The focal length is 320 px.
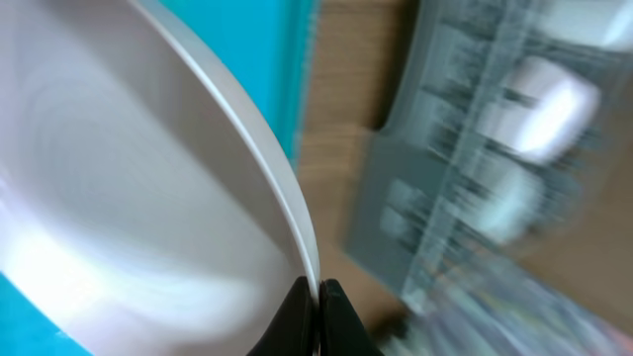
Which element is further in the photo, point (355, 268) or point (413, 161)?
point (355, 268)

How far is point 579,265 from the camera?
0.44 m

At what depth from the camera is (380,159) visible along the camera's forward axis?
1.070 feet

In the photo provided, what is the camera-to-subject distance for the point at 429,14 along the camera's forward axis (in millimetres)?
276

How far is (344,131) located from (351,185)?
0.06m

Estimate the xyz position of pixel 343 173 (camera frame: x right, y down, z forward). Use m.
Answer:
(0.026, -0.006, 0.320)

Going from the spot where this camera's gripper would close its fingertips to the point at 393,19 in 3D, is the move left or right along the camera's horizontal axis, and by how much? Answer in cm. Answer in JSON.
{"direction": "right", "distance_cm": 6.6}

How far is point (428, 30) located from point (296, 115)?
14.2 cm

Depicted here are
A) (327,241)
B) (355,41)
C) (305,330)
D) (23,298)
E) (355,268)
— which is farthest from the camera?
(355,268)

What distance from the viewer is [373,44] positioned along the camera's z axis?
0.900 ft

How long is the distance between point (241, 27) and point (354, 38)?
0.10 metres

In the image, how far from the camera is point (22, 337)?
207 mm

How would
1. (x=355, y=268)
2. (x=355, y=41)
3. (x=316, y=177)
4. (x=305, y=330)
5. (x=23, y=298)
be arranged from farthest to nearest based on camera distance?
(x=355, y=268), (x=316, y=177), (x=355, y=41), (x=23, y=298), (x=305, y=330)

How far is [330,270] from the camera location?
1.224 feet

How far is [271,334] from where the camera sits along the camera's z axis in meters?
0.06

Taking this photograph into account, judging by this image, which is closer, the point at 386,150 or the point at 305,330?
the point at 305,330

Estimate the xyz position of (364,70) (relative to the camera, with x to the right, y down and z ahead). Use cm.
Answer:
(4.1, -9.5, 28.2)

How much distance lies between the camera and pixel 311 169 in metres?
0.29

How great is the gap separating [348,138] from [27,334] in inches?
10.90

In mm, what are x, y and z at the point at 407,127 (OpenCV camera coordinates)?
(86, -50, 305)

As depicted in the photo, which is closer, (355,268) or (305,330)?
(305,330)

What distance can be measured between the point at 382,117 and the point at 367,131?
2.1cm

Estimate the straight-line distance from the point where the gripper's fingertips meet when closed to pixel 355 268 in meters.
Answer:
0.32

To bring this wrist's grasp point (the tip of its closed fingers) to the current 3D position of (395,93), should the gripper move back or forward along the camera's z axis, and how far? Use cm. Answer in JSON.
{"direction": "forward", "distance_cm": 21.1}

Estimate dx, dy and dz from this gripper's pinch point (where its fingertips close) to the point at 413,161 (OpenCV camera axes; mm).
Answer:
(94, -51, 213)

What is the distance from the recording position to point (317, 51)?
247 millimetres

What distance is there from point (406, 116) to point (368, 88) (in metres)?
0.04
